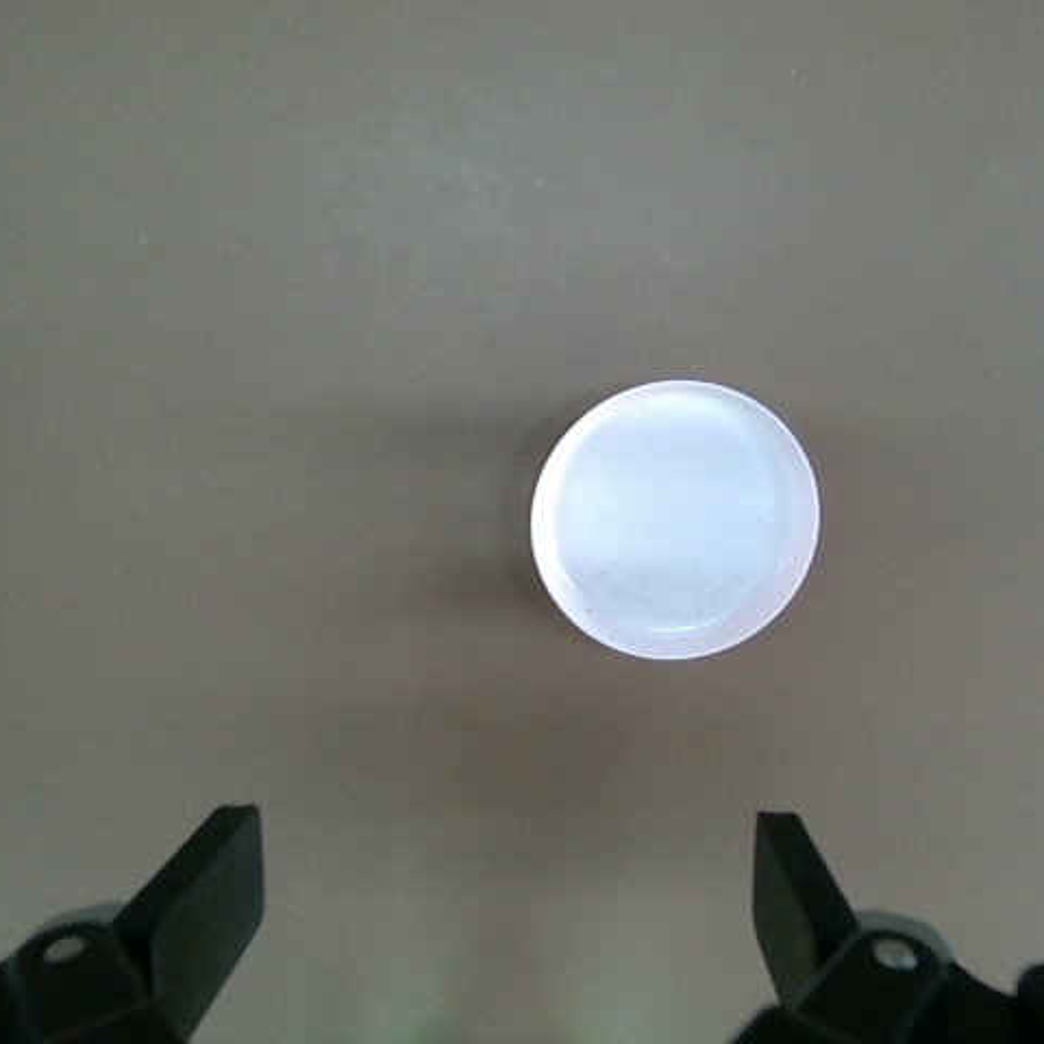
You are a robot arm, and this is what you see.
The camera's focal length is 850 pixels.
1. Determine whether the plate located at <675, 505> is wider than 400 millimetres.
No.
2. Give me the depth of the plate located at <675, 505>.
55.1 centimetres from the camera.
